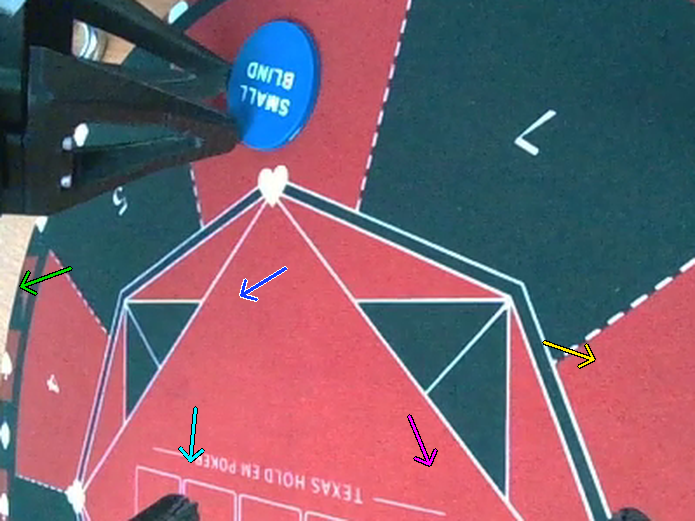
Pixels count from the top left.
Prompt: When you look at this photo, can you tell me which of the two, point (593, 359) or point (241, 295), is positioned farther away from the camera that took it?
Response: Point (241, 295), I'd say.

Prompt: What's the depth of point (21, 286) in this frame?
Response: 16.1 inches from the camera.

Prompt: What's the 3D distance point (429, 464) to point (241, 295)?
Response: roughly 4.2 inches

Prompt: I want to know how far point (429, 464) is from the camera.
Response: About 8.3 inches.

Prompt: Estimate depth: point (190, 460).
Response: Maybe 11.6 inches.

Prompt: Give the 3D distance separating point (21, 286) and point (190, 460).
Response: About 7.2 inches.

